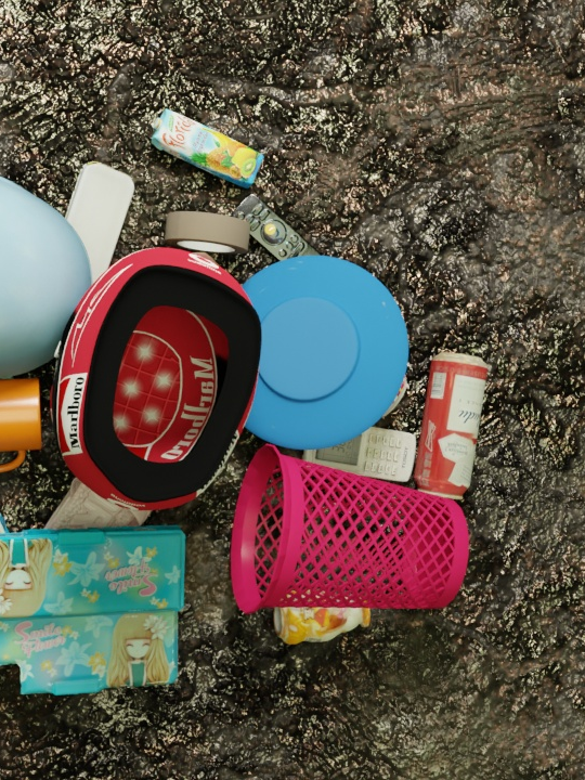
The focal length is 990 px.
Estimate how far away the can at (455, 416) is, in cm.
118.4
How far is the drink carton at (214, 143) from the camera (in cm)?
113.0
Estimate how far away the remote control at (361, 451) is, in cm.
118.3
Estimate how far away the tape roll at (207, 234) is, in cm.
110.5
